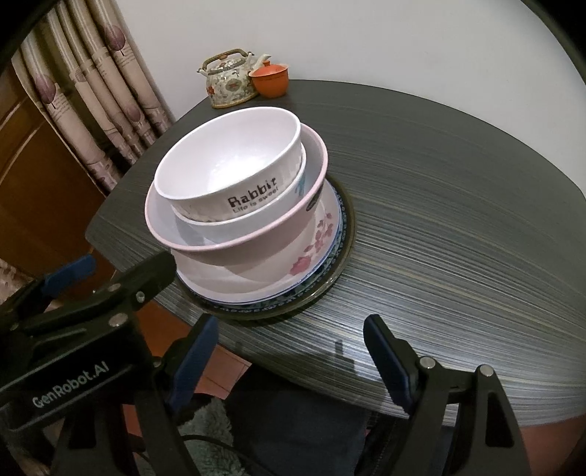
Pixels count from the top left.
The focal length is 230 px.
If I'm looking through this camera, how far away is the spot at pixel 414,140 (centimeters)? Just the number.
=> 29.6
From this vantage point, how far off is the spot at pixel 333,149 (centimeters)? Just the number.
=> 29.5
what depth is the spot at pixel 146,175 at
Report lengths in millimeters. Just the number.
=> 346
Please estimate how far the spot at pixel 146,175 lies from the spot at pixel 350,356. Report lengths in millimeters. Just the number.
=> 424
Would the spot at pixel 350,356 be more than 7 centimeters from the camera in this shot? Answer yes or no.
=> yes
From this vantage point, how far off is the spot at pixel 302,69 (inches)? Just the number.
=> 18.4
